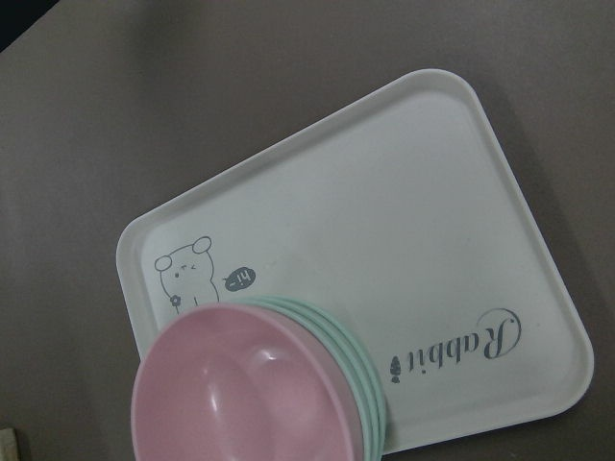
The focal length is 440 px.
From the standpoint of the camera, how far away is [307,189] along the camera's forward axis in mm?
324

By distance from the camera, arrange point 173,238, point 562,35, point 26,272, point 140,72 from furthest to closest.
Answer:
1. point 26,272
2. point 140,72
3. point 173,238
4. point 562,35

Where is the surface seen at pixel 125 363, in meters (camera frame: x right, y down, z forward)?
(-0.158, 0.116, 0.384)

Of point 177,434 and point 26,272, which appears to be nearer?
point 177,434

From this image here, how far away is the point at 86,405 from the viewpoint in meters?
0.399

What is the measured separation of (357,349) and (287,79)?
0.203 meters

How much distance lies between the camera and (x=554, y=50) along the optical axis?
26.7 cm

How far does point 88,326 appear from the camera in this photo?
15.86 inches

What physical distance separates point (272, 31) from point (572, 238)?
25.6 cm

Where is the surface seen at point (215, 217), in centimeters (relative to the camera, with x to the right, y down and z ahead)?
(-7.4, -0.9, 35.4)

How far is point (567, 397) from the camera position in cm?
25.0

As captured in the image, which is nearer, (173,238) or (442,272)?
(442,272)

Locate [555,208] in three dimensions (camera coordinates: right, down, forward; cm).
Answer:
(14.6, -1.2, 26.2)

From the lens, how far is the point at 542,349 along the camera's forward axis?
25.9 cm

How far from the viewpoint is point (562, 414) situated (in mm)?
254

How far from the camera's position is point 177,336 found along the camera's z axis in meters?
0.276

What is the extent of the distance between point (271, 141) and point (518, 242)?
0.611 ft

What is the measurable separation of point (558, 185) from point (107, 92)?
37.8 cm

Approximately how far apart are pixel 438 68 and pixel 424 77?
1.3 centimetres

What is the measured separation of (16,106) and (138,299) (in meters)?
0.258

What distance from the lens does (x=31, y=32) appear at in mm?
455

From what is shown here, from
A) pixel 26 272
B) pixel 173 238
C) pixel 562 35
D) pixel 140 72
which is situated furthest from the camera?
pixel 26 272
